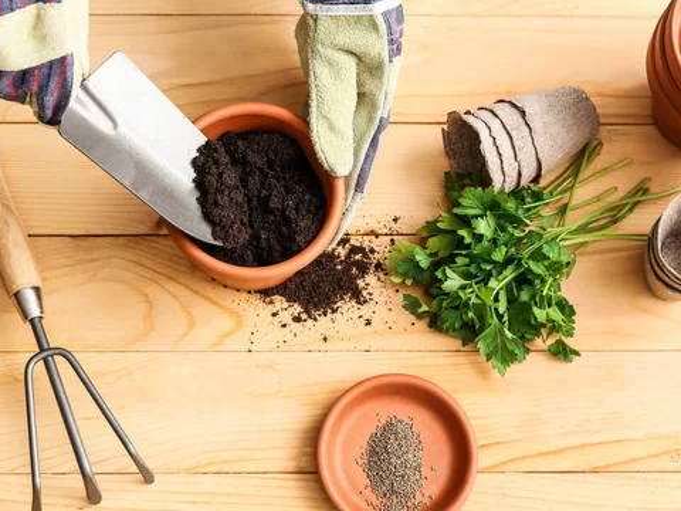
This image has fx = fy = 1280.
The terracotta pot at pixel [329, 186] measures 13 centimetres across.
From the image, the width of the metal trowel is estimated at 7 centimetres.
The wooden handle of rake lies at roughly 94 centimetres from the camera.
